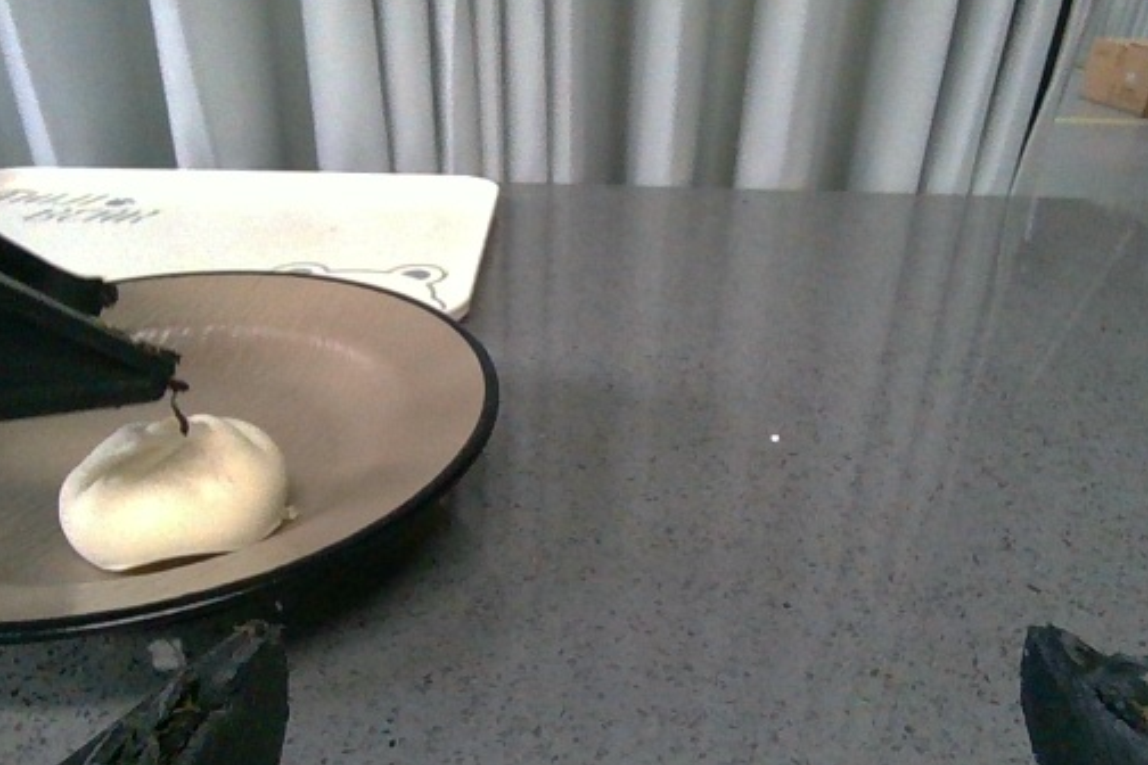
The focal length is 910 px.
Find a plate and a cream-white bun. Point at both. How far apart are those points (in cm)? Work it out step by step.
Plate: at (374, 392), depth ≈ 32.7 cm
Cream-white bun: at (158, 495), depth ≈ 23.3 cm
Difference across the image ≈ 4.9 cm
Depth difference = 32.7 - 23.3 = 9.4 cm
Distance = √(difference across the image² + depth difference²) = √(4.9² + 9.4²) = 10.6 cm
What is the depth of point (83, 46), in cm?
68.1
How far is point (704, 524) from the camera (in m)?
0.318
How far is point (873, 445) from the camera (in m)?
0.370
